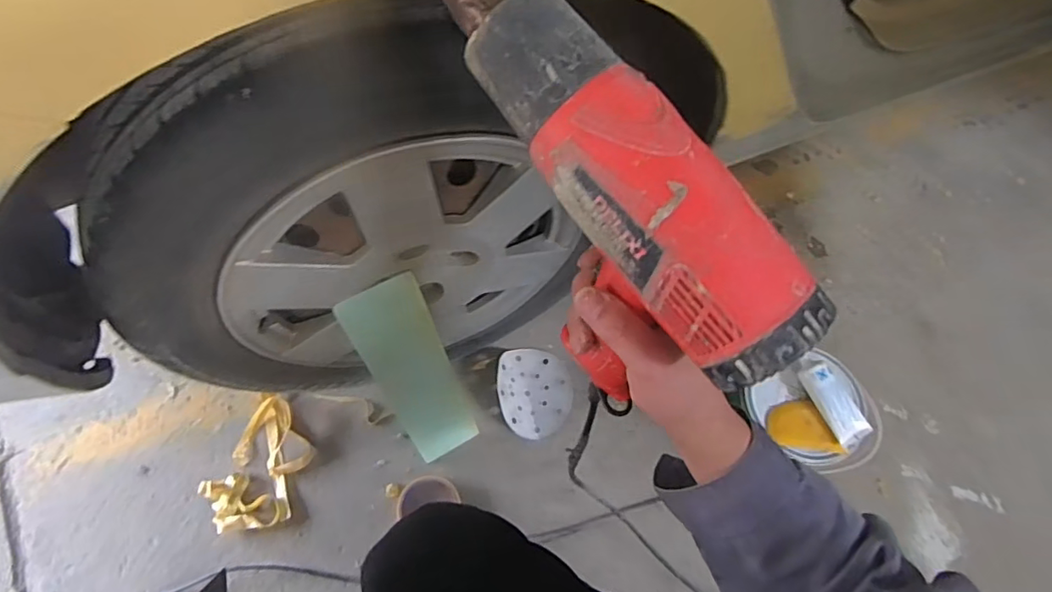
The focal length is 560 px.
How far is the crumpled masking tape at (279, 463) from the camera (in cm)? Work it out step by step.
Edge pixels: (291, 411), (212, 522)
Physical size ≈ 20.4 cm
Size in the image = √((291 - 212)² + (522 - 411)²) = 136 px
Depth = focal length × physical size / size in the image = 560 × 20.4 / 136 = 84.0 cm
